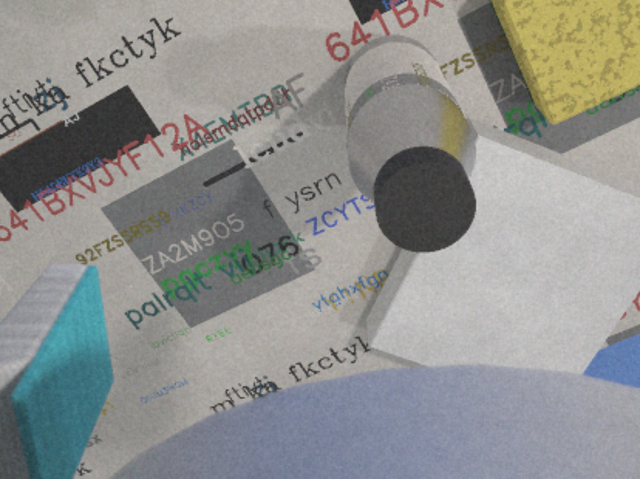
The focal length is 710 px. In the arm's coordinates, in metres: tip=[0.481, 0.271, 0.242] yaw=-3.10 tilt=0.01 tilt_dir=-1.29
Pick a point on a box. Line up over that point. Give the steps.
Box: at (527, 264)
Where the gripper would land: (353, 20)
Error right in the picture ≈ 0.088 m
Error up in the picture ≈ -0.111 m
Picture right, in the arm's axes = (cos(yaw), sin(yaw)) = (cos(-3.10), sin(-3.10)) = (-0.999, -0.042)
Picture up, in the arm's axes = (-sin(yaw), cos(yaw)) = (0.042, -0.999)
Move = error right × picture right + error up × picture up = 0.088 × (-0.999, -0.042) + (-0.111) × (0.042, -0.999) = (-0.093, 0.107) m
New position = tip + move = (0.481, 0.271) + (-0.093, 0.107) = (0.388, 0.378) m
Length of the move = √((-0.093)² + 0.107²) = 0.142 m
Lined up to begin with (within 0.02 m)? 0.142 ≥ 0.02, so no
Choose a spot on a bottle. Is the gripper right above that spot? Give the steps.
Bottle: at (408, 144)
Where the gripper would land: (353, 20)
Error right in the picture ≈ 0.015 m
Error up in the picture ≈ -0.015 m
Picture right, in the arm's axes = (cos(yaw), sin(yaw)) = (cos(-3.10), sin(-3.10)) = (-0.999, -0.042)
Picture up, in the arm's axes = (-sin(yaw), cos(yaw)) = (0.042, -0.999)
Move = error right × picture right + error up × picture up = 0.015 × (-0.999, -0.042) + (-0.015) × (0.042, -0.999) = (-0.016, 0.014) m
New position = tip + move = (0.481, 0.271) + (-0.016, 0.014) = (0.465, 0.285) m
Length of the move = √((-0.016)² + 0.014²) = 0.021 m
Lined up (within 0.02 m)? 0.021 ≥ 0.02, so no
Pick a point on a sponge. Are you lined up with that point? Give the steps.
Sponge: at (628, 6)
Where the gripper would land: (353, 20)
Error right in the picture ≈ 0.111 m
Error up in the picture ≈ 0.014 m
Picture right, in the arm's axes = (cos(yaw), sin(yaw)) = (cos(-3.10), sin(-3.10)) = (-0.999, -0.042)
Picture up, in the arm's axes = (-sin(yaw), cos(yaw)) = (0.042, -0.999)
Move = error right × picture right + error up × picture up = 0.111 × (-0.999, -0.042) + 0.014 × (0.042, -0.999) = (-0.110, -0.019) m
New position = tip + move = (0.481, 0.271) + (-0.110, -0.019) = (0.371, 0.252) m
Length of the move = √((-0.110)² + (-0.019)²) = 0.112 m
Lined up (within 0.02 m)? 0.112 ≥ 0.02, so no
